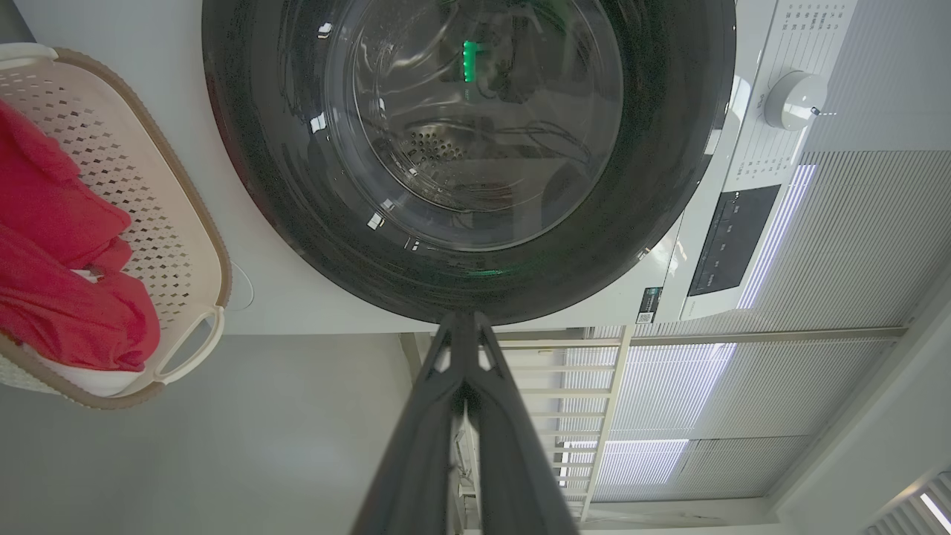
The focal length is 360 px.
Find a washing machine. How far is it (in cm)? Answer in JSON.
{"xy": [484, 146], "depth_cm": 42.2}
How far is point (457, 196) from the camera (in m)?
0.45
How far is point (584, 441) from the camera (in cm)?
232.0
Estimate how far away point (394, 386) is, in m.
1.57
